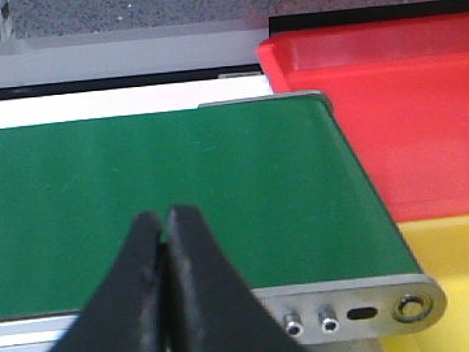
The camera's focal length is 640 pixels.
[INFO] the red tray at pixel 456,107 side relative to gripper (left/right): Right
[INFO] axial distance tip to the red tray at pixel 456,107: 13.9 in
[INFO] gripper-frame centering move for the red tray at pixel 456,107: 8.6 in right; 4.5 in down
